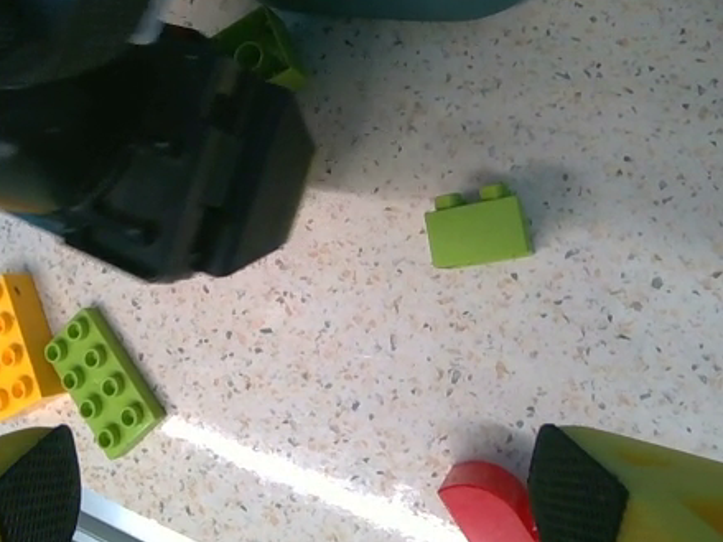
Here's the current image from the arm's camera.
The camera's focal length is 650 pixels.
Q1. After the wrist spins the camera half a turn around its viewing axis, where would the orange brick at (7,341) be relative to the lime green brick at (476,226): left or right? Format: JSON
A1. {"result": "right"}

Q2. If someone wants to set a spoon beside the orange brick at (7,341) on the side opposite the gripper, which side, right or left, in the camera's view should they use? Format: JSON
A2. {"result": "left"}

